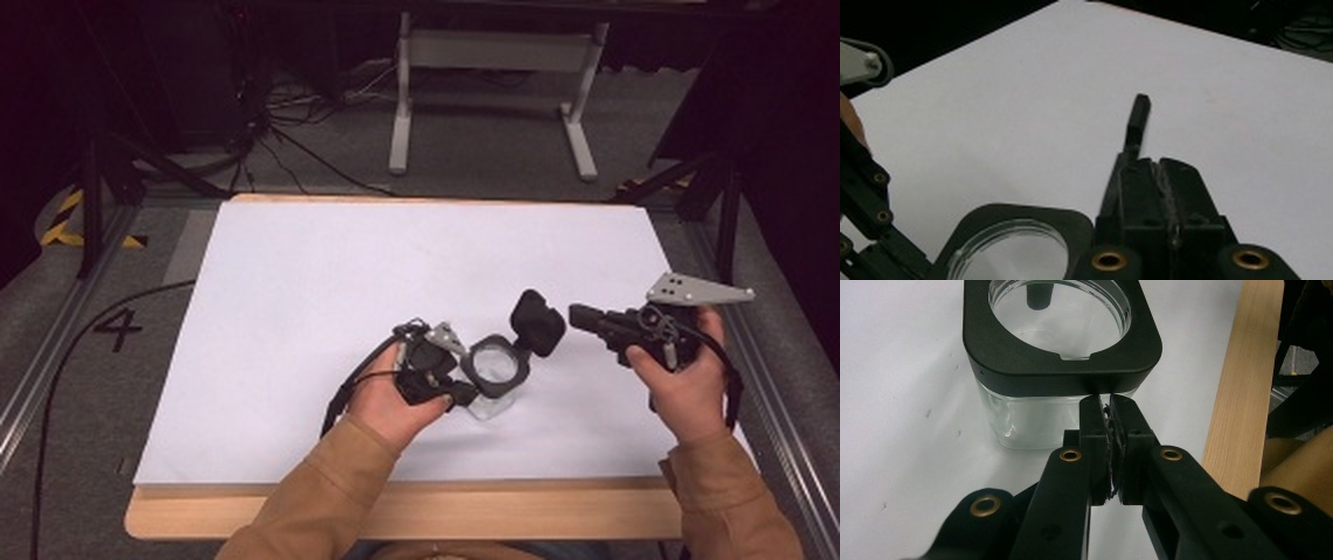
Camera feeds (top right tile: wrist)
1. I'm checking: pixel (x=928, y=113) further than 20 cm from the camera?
Yep.
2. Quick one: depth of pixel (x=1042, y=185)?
34.9 cm.
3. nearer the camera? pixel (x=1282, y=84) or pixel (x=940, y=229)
Pixel (x=940, y=229).
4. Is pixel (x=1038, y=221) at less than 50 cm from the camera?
Yep.
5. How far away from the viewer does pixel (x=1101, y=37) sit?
54.5 cm.
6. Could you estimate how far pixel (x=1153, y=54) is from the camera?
49.1 cm.
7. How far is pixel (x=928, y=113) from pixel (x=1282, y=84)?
37.4 cm.
